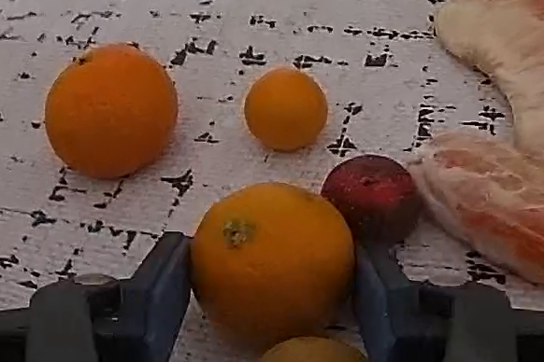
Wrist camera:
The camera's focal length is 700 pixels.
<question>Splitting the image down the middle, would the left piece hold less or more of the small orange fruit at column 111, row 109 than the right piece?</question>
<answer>more</answer>
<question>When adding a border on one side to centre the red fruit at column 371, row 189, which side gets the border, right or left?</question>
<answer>right</answer>
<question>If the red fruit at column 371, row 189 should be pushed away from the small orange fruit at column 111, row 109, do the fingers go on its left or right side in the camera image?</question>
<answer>left</answer>
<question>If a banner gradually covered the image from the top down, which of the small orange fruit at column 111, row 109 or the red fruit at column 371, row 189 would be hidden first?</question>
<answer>the small orange fruit</answer>
